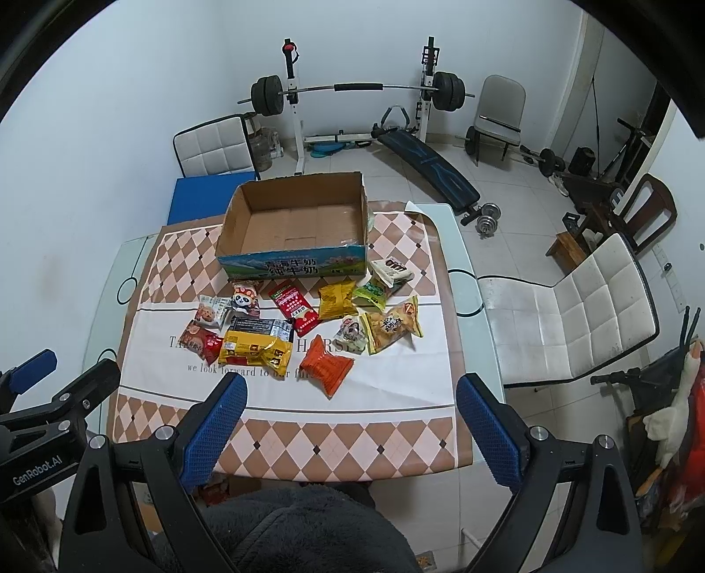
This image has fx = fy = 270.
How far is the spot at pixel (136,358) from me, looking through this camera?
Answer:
Around 537 millimeters.
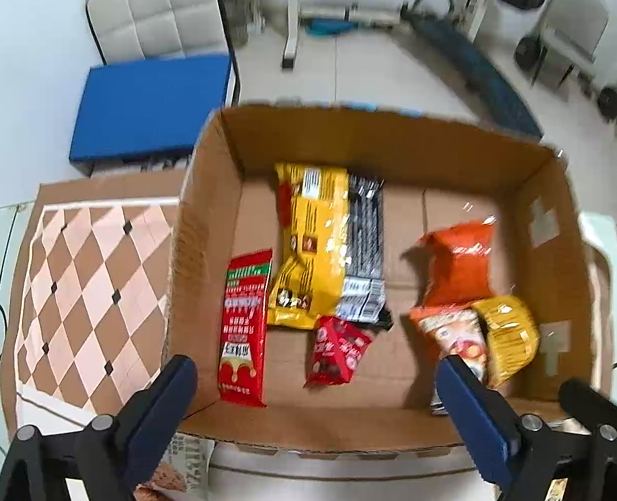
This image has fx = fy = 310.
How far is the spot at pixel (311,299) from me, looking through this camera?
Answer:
Around 260 millimeters.
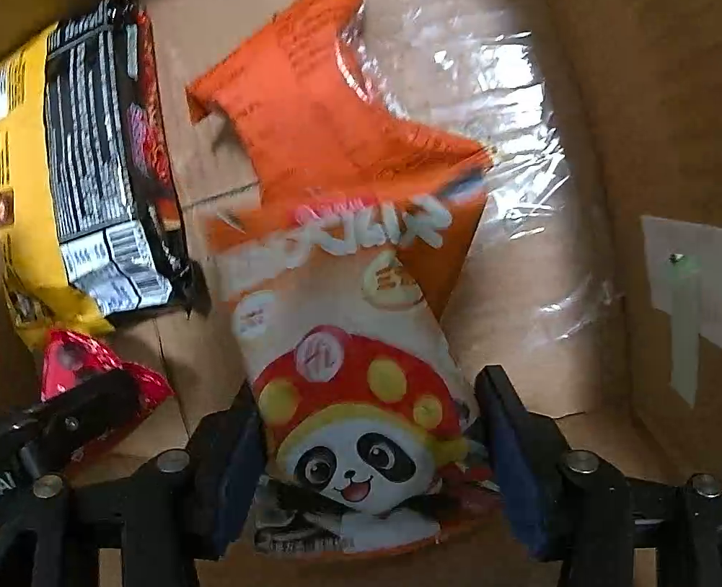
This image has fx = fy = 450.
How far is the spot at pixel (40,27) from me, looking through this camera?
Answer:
Around 153 millimeters.
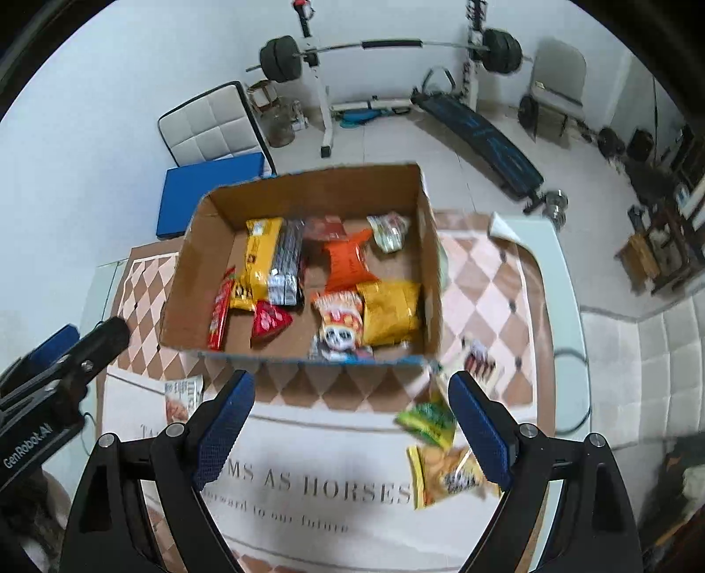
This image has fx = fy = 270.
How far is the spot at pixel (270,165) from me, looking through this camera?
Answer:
Around 977 millimeters.
